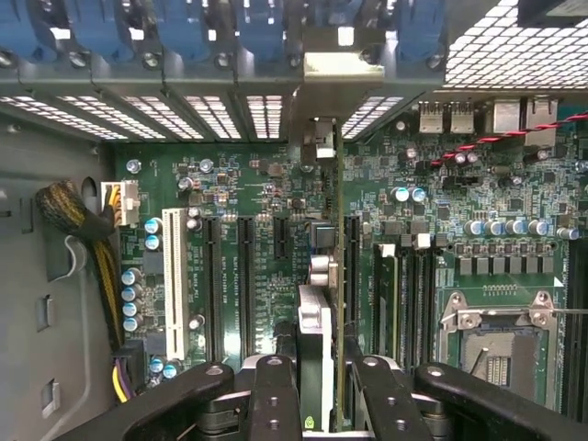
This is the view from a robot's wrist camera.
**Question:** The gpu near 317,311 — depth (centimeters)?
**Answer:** Roughly 13.3 centimeters.

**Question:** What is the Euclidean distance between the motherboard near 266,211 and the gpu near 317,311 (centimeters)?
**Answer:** 9.3 centimeters or so.

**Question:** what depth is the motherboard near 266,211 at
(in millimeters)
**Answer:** About 214 millimeters from the camera.

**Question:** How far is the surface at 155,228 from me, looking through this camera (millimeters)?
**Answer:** 204 millimeters, roughly.

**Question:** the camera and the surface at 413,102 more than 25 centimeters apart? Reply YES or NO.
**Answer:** NO

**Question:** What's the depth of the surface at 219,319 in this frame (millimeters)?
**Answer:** The camera is 215 millimeters from the surface at 219,319.

